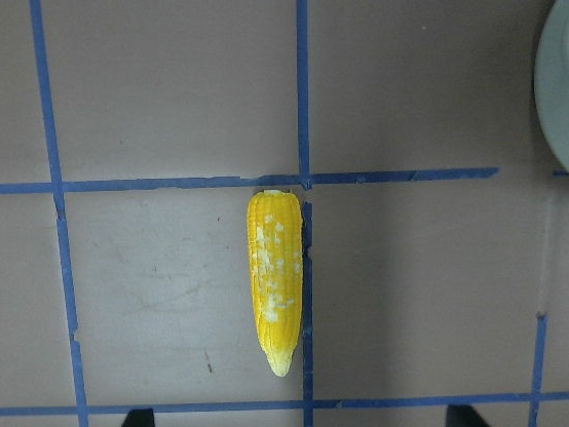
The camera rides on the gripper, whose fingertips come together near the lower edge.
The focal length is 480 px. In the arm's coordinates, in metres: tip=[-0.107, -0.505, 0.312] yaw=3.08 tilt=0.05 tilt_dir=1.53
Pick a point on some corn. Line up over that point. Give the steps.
Corn: pixel (273, 209)
Going straight down, the gripper lands at: (275, 265)
Gap right in the picture ≈ -0.001 m
Gap up in the picture ≈ 0.049 m
Picture right, in the arm's axes = (cos(yaw), sin(yaw)) = (cos(3.08), sin(3.08)) = (-0.998, 0.062)
Picture up, in the arm's axes = (-sin(yaw), cos(yaw)) = (-0.062, -0.998)
Move = gap right × picture right + gap up × picture up = -0.001 × (-0.998, 0.062) + 0.049 × (-0.062, -0.998) = (-0.002, -0.049) m
Goal = tip + move = (-0.107, -0.505) + (-0.002, -0.049) = (-0.109, -0.554) m
Length of the move = √((-0.002)² + (-0.049)²) = 0.049 m
Lined up before the move (within 0.02 m)? 0.049 ≥ 0.02, so no
